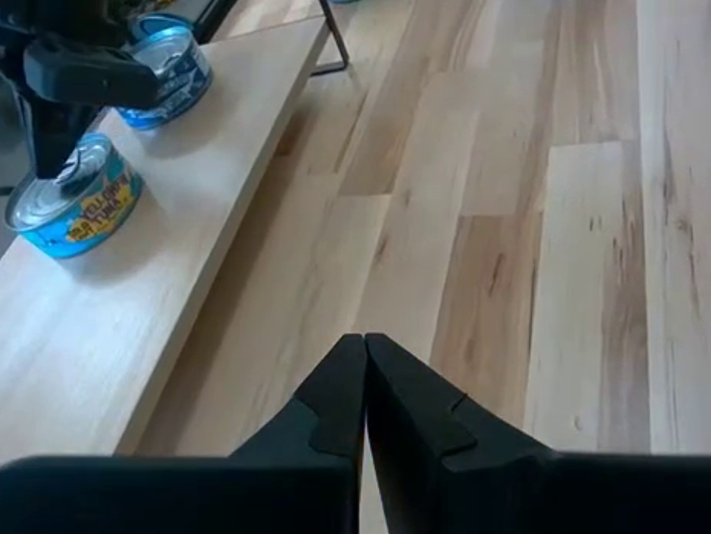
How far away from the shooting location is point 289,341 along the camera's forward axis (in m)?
0.270

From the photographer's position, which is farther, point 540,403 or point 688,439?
point 540,403

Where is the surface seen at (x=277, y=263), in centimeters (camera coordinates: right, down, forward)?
(-4.9, -0.2, 30.7)

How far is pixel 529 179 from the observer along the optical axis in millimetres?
279

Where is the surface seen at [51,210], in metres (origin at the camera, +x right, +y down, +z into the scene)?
(-0.189, -0.035, 0.294)

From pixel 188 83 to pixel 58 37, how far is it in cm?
13.5

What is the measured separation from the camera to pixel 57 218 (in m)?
0.290

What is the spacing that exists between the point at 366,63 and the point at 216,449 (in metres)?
0.314

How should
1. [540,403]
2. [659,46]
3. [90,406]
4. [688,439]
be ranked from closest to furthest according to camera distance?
[688,439]
[540,403]
[90,406]
[659,46]

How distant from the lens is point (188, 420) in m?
0.262

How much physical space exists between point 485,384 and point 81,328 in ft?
0.706

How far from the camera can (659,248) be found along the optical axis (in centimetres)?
23.0

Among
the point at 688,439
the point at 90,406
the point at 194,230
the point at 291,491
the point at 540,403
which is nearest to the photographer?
the point at 291,491

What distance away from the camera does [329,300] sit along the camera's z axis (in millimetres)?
277

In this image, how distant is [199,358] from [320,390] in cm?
22.8

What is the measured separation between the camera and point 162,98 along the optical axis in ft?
1.183

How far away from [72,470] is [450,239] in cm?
25.2

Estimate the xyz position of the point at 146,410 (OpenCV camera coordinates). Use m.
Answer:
(-0.099, 0.068, 0.226)

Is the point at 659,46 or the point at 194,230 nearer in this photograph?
the point at 194,230

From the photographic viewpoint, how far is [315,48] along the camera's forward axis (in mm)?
368

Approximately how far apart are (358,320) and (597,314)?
4.39 inches

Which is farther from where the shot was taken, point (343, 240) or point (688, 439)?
point (343, 240)

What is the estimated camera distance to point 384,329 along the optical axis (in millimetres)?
254
